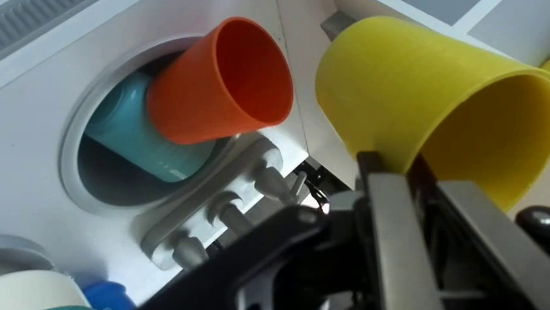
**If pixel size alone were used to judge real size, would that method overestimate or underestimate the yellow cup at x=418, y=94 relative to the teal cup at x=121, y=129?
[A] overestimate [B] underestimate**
[A] overestimate

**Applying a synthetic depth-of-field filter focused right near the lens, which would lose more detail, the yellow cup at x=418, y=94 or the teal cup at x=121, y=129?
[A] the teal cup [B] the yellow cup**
[A] the teal cup

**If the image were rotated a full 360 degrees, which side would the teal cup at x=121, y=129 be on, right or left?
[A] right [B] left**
[B] left

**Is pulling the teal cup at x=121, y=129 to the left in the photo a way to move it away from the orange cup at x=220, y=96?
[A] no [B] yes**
[B] yes

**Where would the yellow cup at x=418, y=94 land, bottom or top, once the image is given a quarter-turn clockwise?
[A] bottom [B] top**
[A] bottom

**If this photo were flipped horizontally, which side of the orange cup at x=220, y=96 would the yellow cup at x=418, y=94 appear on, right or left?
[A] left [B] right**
[A] left

